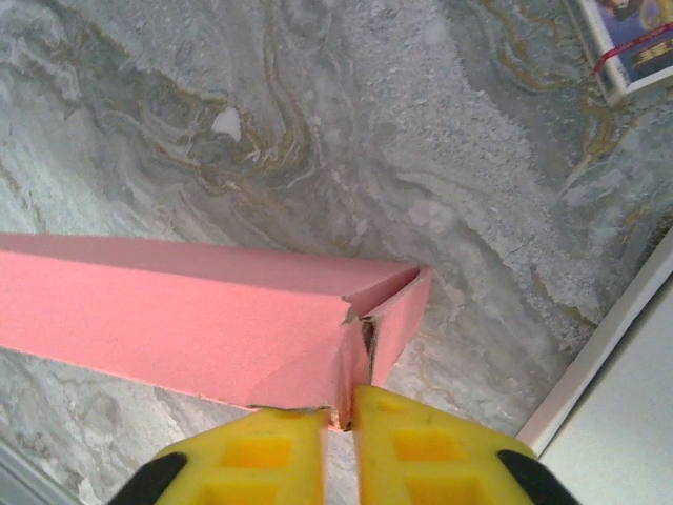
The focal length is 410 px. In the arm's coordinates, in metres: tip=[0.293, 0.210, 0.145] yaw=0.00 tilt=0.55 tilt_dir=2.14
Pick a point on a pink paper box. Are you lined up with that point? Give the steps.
Pink paper box: pixel (253, 328)
Going straight down, the gripper lands at: (342, 408)
Error right in the image ≈ -0.016 m
Error up in the image ≈ 0.019 m
Image right, in the arm's axes = (cos(yaw), sin(yaw)) = (cos(0.00), sin(0.00)) = (1.000, 0.000)
Image up, in the arm's axes = (-sin(yaw), cos(yaw)) = (0.000, 1.000)
Move = error right × image right + error up × image up = -0.016 × (1.000, 0.000) + 0.019 × (0.000, 1.000) = (-0.016, 0.019) m
Target = tip + move = (0.293, 0.210) + (-0.016, 0.019) = (0.277, 0.229) m
Length of the move = √((-0.016)² + 0.019²) = 0.025 m
Lined up (within 0.02 m)? 0.025 ≥ 0.02, so no
